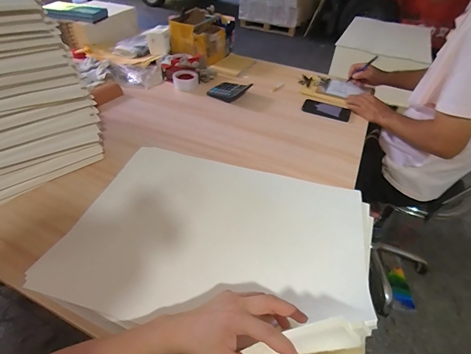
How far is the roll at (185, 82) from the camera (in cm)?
108.9
